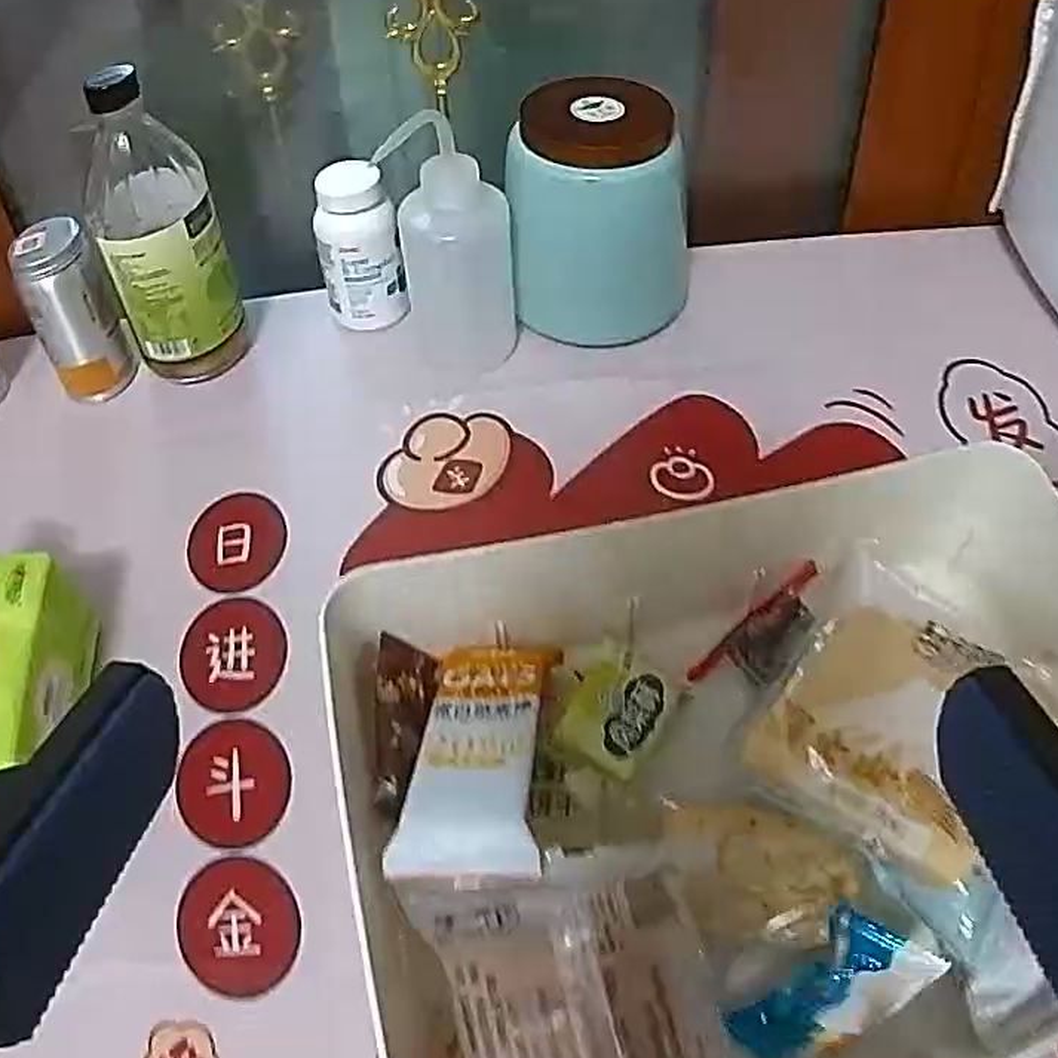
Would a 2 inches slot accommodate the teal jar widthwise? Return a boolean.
false
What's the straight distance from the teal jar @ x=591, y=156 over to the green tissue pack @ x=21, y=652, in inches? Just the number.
14.5
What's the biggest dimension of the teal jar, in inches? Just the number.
6.2
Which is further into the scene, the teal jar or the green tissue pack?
teal jar
